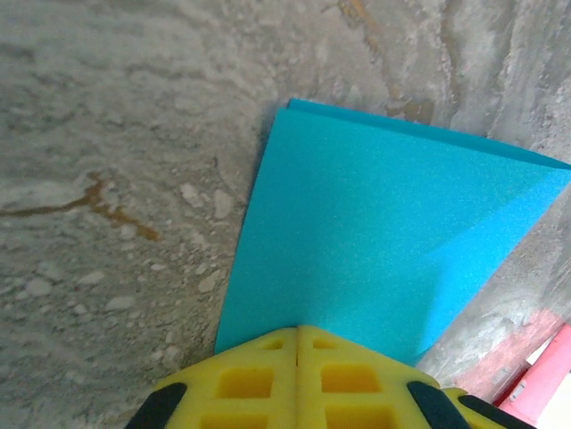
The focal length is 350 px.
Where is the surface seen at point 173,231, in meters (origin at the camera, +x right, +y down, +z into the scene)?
(-0.019, 0.003, 0.057)

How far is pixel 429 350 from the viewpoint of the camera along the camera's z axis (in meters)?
0.163

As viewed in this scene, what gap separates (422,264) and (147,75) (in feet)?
0.287

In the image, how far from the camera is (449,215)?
0.094m

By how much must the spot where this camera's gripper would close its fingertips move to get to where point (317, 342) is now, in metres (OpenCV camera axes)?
(0.005, -0.006, -0.012)

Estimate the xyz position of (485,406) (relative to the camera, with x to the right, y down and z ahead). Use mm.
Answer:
(77, 75, 136)

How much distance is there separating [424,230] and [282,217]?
0.045 metres

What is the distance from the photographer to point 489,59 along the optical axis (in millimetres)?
77

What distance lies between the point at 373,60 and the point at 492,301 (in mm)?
162

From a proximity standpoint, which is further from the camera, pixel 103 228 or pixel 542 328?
pixel 542 328

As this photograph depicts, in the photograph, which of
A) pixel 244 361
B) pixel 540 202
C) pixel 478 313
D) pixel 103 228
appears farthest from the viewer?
pixel 478 313

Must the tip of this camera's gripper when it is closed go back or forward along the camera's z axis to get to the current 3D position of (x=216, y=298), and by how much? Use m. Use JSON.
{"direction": "back", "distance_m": 0.022}

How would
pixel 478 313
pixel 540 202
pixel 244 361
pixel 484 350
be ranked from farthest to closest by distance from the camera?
pixel 484 350 → pixel 478 313 → pixel 540 202 → pixel 244 361

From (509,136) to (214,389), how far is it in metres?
0.100

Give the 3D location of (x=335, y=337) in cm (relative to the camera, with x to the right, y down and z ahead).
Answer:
(1.1, 2.9, 8.2)

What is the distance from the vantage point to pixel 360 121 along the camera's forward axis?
0.209 ft

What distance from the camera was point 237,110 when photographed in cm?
5.2

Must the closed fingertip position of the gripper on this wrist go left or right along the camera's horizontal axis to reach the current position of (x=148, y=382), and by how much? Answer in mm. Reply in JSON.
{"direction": "left", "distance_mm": 31}

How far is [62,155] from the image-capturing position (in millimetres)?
43

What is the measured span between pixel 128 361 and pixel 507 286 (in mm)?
178

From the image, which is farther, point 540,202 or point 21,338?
point 540,202

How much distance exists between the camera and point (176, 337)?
70 mm

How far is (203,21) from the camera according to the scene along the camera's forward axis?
0.044 meters

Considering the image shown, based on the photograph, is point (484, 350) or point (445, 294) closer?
point (445, 294)

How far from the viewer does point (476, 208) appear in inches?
3.89

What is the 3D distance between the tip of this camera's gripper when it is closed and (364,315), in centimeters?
2.4

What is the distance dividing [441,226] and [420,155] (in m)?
0.029
